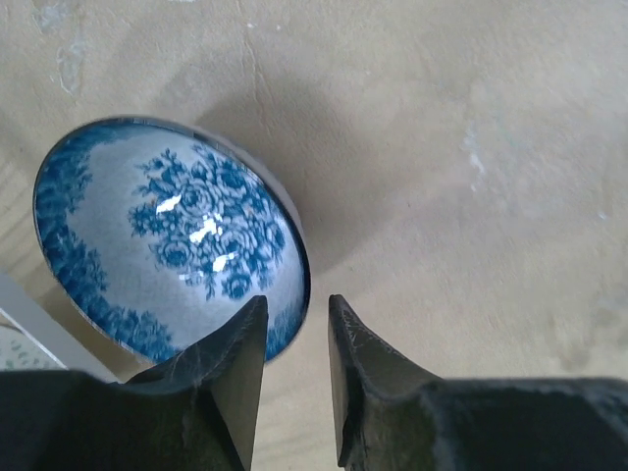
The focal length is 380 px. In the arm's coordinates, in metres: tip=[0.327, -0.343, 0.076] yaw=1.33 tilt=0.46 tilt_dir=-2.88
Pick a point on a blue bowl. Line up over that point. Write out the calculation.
Blue bowl: pixel (164, 226)
Spot straight below the gripper: (299, 299)
Gap right in the image ~ -0.082 m
Gap up in the image ~ 0.008 m
Image right, in the arm's axes = (cos(yaw), sin(yaw)) = (cos(1.33), sin(1.33)) = (0.238, 0.971)
Image up, in the arm's axes = (-sin(yaw), cos(yaw)) = (-0.971, 0.238)
Move = gap right * image right + gap up * image up = -0.082 * (0.238, 0.971) + 0.008 * (-0.971, 0.238) = (-0.027, -0.078) m
Goal = tip + move = (0.327, -0.343) + (-0.027, -0.078) = (0.300, -0.421) m
Length of the move = sqrt((-0.027)**2 + (-0.078)**2) = 0.083 m
Lined up to begin with (within 0.02 m)? 0.083 >= 0.02, so no
